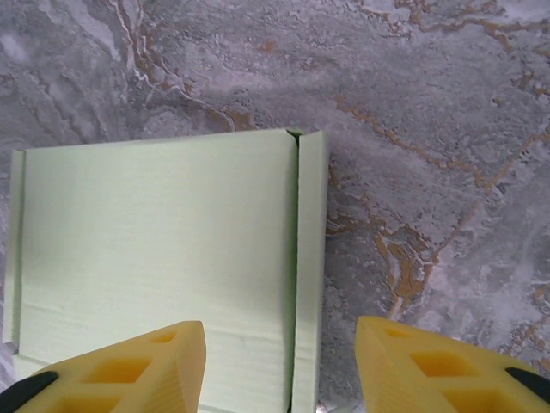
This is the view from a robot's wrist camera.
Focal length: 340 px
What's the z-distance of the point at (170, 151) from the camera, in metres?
Looks like 0.133 metres.
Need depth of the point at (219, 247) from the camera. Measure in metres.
0.125 metres, roughly.
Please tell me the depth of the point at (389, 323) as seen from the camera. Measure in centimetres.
The camera is 8.4 centimetres from the point at (389, 323).
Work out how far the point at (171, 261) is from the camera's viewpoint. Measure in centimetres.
Looks like 13.3 centimetres.
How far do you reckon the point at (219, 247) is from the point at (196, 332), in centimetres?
About 4.3 centimetres apart.
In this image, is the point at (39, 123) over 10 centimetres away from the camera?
Yes
